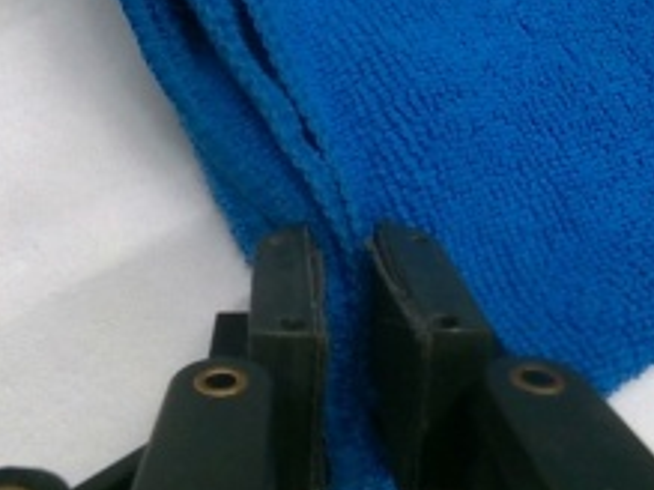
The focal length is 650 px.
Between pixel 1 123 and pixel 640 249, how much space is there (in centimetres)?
11.6

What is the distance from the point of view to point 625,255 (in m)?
0.117

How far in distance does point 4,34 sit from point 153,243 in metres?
0.051

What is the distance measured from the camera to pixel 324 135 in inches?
4.07

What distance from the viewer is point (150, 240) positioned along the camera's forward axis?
0.369ft

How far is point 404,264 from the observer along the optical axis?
0.090 m

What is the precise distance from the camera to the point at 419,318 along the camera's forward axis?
0.256 feet

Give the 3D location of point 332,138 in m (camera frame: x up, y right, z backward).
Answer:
(0.018, 0.001, -0.110)

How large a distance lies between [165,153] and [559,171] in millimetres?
72

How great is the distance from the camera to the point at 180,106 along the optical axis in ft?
0.333

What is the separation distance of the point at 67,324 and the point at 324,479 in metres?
0.048

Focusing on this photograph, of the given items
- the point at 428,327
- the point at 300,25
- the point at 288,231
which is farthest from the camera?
the point at 300,25

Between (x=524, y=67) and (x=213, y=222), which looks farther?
(x=524, y=67)

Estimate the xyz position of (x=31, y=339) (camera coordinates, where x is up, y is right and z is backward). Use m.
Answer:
(-0.015, -0.048, -0.102)

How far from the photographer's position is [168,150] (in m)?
0.115

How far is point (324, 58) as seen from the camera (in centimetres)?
11.8

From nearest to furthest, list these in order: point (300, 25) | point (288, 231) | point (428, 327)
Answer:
point (428, 327) < point (288, 231) < point (300, 25)

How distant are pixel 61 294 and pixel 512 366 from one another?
0.072m

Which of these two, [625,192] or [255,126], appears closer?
[255,126]

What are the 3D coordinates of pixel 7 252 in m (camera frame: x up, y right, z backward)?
(-0.001, -0.054, -0.105)

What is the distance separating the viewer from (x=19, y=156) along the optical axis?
0.365 feet

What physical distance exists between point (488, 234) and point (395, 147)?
2.2 centimetres
